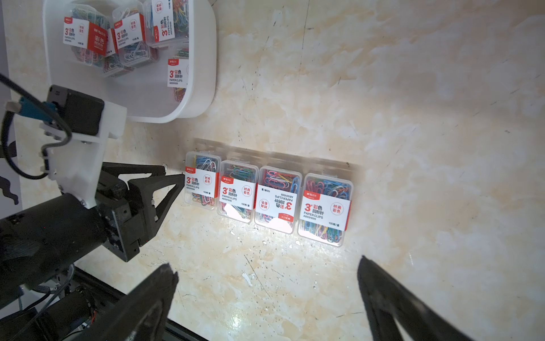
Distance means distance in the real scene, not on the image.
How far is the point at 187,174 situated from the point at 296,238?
0.549ft

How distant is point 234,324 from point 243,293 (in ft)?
0.18

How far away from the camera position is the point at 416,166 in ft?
0.65

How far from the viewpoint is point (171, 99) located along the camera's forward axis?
0.925 ft

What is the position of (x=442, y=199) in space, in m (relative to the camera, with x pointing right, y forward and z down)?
(0.181, 0.194, 0.033)

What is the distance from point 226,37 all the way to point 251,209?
0.685 ft

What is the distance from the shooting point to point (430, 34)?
0.18 meters

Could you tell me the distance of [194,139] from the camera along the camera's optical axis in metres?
0.28

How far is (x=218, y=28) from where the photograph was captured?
0.25m

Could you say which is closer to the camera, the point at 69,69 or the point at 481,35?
the point at 481,35

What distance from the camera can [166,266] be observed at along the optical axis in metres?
0.09

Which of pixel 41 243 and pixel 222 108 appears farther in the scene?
pixel 222 108

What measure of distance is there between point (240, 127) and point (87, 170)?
0.528 ft

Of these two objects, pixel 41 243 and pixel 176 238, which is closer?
pixel 41 243

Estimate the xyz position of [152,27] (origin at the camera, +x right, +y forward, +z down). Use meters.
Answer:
(-0.149, 0.249, -0.166)

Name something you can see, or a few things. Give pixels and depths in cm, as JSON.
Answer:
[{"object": "paper clips", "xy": [88, 38], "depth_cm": 25.4}]

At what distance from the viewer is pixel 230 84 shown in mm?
253

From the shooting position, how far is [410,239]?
20.8cm
